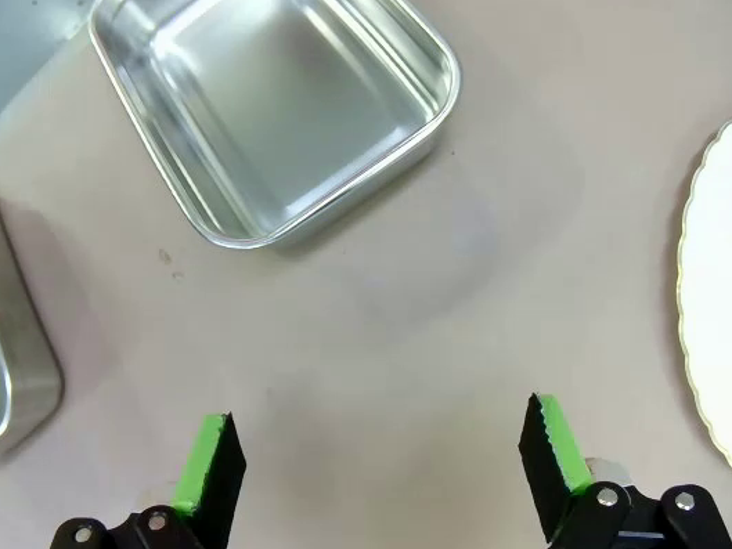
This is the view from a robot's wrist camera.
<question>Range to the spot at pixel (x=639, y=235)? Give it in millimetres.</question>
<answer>225 millimetres</answer>
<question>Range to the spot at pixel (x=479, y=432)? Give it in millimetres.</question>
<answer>227 millimetres</answer>
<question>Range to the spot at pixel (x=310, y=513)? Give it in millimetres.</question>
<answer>233 millimetres</answer>
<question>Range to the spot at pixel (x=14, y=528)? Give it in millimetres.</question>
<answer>256 millimetres</answer>
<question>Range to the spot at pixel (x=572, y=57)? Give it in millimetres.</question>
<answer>238 millimetres</answer>
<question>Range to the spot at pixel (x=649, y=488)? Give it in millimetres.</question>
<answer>212 millimetres</answer>
